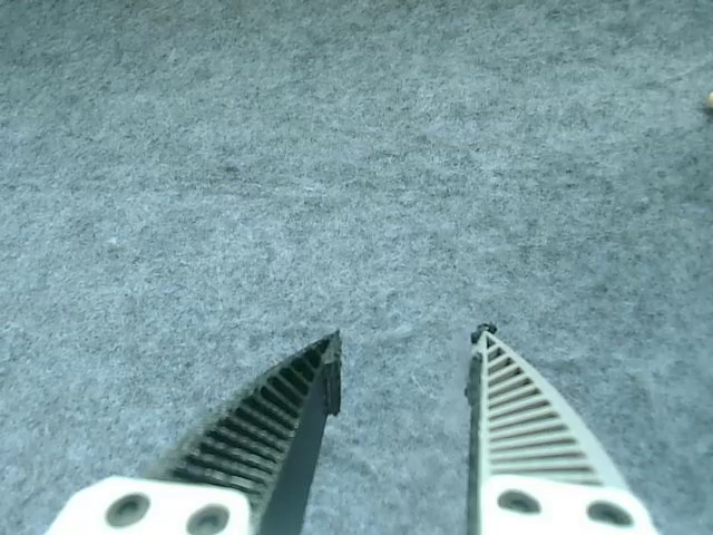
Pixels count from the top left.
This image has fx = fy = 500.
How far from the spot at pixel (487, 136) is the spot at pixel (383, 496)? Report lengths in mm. 136 mm.
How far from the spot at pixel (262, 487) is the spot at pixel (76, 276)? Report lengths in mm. 173 mm.
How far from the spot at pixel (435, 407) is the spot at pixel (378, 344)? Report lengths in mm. 28 mm.
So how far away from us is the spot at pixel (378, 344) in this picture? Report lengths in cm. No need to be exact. 17 cm.
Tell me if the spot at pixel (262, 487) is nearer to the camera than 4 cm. No.
